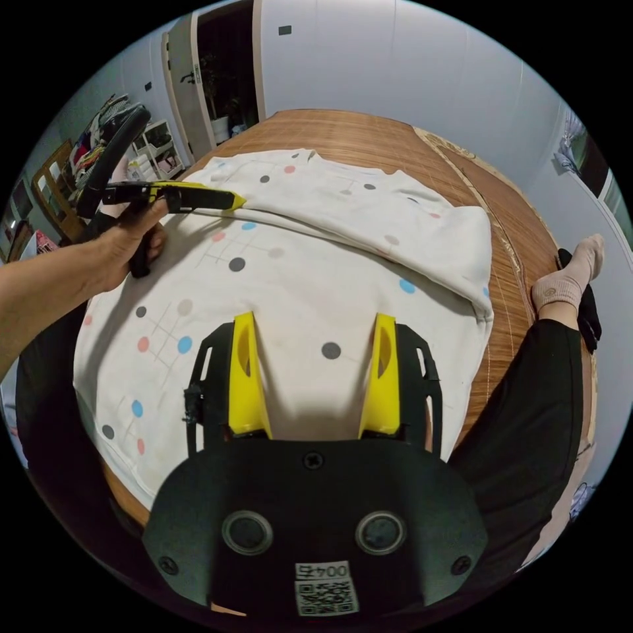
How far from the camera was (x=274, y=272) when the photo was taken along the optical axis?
0.247 meters

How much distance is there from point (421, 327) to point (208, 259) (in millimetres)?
331

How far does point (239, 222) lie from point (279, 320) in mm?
216

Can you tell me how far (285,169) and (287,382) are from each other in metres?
0.447

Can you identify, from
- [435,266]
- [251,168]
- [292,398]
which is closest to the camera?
[292,398]

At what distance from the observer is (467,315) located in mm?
230

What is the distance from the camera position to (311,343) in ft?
0.698

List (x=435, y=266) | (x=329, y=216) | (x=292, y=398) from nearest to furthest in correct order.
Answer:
(x=292, y=398)
(x=435, y=266)
(x=329, y=216)

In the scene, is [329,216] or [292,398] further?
[329,216]

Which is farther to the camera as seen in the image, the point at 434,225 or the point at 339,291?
the point at 434,225

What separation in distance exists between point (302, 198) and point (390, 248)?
0.193 meters

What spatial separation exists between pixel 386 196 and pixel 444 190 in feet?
0.956

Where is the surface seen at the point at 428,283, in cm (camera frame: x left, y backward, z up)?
(-16.7, -24.7, 5.7)

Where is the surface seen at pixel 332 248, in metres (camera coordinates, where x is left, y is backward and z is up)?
(-0.021, -0.266, 0.109)

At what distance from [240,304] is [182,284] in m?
0.114

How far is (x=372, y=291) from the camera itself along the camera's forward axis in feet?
0.784

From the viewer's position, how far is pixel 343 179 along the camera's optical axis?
0.328 m

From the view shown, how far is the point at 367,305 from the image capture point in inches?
9.09

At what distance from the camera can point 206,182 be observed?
1.090 feet

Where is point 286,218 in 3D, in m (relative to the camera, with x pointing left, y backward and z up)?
(0.056, -0.286, 0.176)

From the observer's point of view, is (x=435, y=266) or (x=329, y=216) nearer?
(x=435, y=266)

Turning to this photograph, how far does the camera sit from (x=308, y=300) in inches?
9.16

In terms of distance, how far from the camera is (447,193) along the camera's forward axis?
38.6 centimetres
